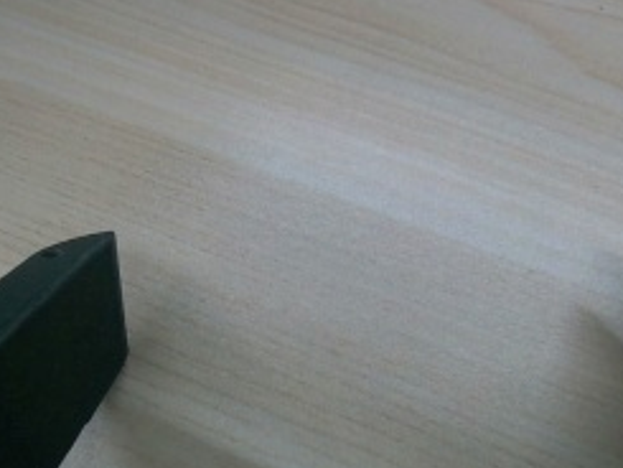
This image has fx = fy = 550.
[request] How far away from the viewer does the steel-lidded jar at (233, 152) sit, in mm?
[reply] no steel-lidded jar in view
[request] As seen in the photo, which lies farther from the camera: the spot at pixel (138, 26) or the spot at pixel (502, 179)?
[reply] the spot at pixel (138, 26)
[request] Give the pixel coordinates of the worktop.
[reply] (359, 146)
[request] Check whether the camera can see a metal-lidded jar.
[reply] no
